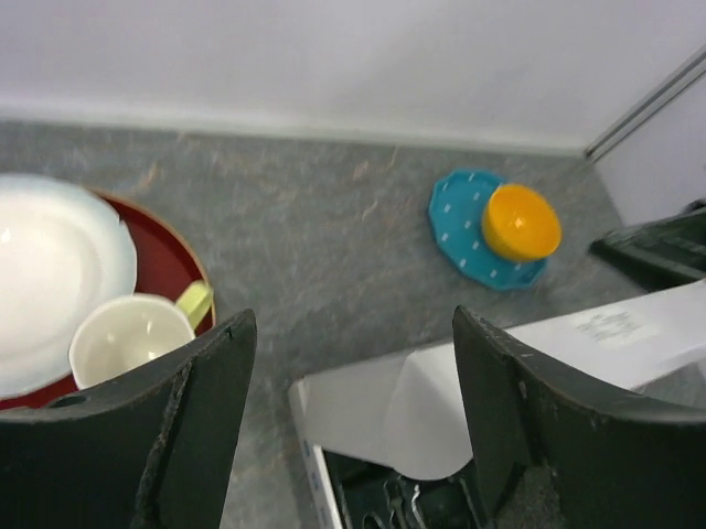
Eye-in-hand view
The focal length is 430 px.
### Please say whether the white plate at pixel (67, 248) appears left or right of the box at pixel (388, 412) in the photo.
left

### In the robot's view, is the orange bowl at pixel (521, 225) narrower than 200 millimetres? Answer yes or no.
Yes

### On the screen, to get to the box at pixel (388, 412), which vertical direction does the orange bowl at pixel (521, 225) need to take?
down

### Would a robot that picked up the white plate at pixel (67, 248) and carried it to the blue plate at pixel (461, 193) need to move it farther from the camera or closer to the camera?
farther

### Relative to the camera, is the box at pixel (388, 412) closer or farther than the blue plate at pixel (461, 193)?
closer

